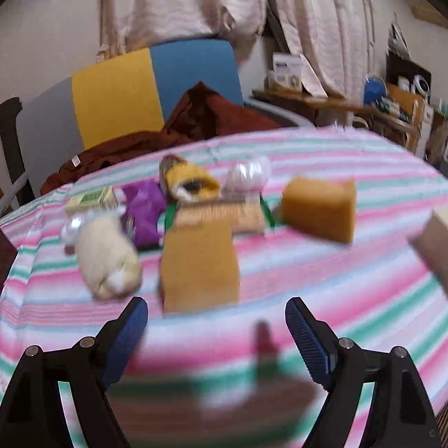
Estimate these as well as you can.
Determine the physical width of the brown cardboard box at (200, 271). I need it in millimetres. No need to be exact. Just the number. 53
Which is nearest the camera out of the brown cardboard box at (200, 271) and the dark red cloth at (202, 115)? brown cardboard box
